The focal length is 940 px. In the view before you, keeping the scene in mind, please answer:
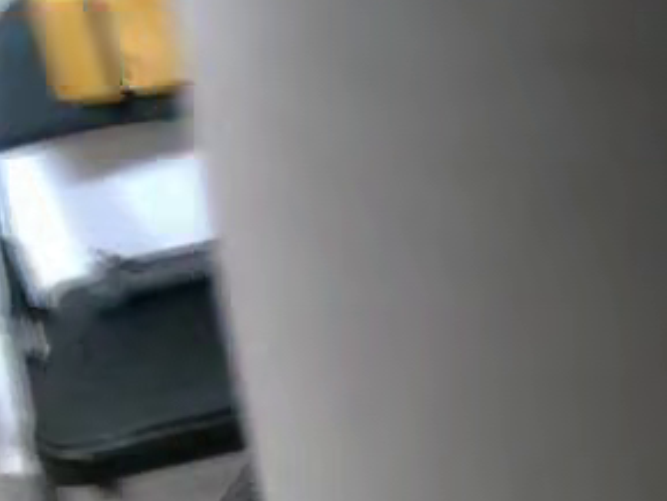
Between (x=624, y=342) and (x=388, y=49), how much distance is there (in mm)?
21

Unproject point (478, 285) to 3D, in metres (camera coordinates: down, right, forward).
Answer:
(0.002, 0.008, 0.050)

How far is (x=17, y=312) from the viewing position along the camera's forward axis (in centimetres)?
102.8

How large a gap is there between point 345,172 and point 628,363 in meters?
0.019

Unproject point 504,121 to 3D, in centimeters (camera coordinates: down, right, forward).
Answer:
(-0.7, 0.9, 4.8)

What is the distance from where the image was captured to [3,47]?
3.280 feet

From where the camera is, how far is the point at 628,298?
0.048 meters

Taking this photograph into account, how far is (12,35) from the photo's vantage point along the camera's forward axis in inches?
39.31

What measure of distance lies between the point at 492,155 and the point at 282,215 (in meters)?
0.015

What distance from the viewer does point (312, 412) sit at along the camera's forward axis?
6.1 cm

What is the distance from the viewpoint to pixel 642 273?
0.155 feet

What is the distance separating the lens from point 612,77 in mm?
46

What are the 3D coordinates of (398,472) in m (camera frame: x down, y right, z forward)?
(0.014, 0.004, 0.057)

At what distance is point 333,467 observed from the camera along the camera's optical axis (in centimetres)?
6.1

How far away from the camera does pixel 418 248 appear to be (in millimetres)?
51
